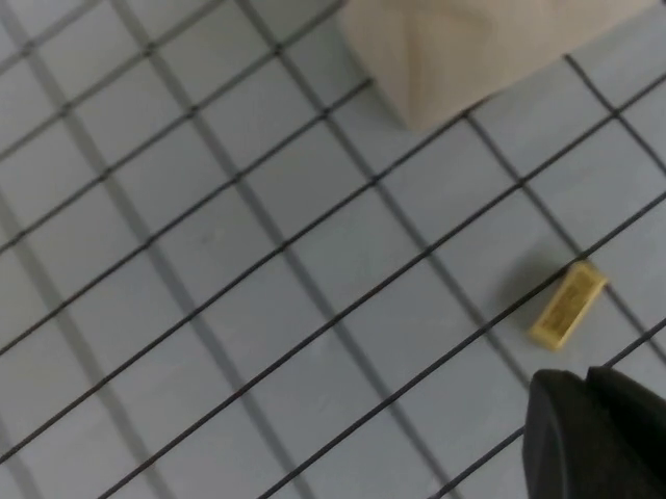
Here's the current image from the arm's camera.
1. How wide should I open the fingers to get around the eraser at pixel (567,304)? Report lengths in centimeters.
Something like 1.4 centimeters.
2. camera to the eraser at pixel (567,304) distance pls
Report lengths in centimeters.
The eraser at pixel (567,304) sits about 25.8 centimeters away.
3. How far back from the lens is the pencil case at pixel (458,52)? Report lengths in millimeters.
Roughly 253 millimeters.
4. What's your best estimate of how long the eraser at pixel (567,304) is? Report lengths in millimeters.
39 millimeters or so.
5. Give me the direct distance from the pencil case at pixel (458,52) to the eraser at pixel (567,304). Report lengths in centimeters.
They're about 11.1 centimeters apart.
